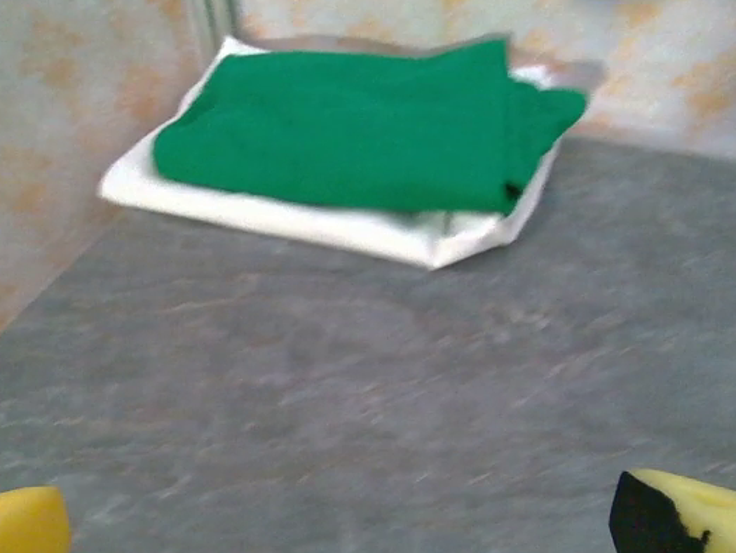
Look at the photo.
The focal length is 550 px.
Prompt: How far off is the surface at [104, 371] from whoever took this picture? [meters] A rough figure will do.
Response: roughly 0.29 meters

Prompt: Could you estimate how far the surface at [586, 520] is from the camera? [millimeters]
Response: roughly 237 millimeters

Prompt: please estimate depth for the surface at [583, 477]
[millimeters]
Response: roughly 251 millimeters

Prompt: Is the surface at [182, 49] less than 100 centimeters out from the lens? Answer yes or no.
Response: yes

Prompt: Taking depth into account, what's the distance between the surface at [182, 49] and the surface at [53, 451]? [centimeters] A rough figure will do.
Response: roughly 39 centimeters

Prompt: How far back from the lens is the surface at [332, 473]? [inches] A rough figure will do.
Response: roughly 10 inches

